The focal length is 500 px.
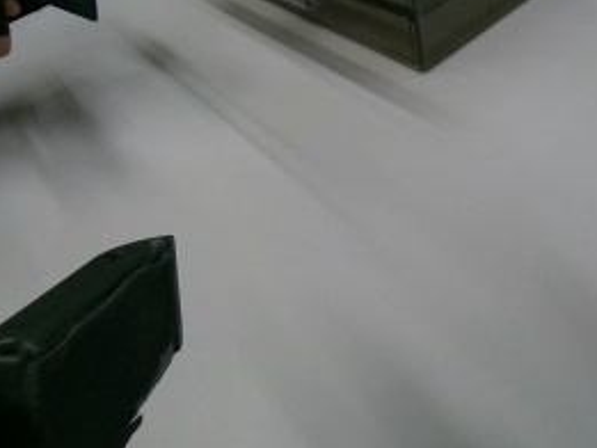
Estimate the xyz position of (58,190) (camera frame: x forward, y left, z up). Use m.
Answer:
(0.314, 0.140, 0.020)

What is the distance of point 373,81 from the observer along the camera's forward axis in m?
0.29

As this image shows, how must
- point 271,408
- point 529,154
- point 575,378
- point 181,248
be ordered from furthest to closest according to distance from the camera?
point 181,248, point 529,154, point 271,408, point 575,378

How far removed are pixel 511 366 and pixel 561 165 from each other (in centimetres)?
9.8

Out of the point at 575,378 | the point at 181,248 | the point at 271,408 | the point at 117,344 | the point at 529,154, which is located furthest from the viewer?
the point at 181,248

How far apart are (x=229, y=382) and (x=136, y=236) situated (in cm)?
10.5

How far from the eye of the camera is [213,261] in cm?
24.0

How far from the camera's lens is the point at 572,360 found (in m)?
0.16

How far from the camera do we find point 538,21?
27.8 cm

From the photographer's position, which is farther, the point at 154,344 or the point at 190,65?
the point at 190,65

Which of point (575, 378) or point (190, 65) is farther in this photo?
point (190, 65)

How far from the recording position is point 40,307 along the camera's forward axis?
0.07 metres

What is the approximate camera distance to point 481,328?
17.6cm

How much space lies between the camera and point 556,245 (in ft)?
0.61

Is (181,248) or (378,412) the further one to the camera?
(181,248)

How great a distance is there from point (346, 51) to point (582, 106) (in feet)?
0.49

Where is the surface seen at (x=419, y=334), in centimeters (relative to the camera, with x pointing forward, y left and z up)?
(18.3, -4.6, -4.2)

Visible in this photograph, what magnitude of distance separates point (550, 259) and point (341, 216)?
93mm

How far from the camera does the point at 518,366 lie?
0.16m

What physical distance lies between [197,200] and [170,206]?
0.61 inches

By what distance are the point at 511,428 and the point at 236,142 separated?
20.6 centimetres

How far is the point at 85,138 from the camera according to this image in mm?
344

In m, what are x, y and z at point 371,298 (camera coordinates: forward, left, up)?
(0.200, -0.030, -0.030)
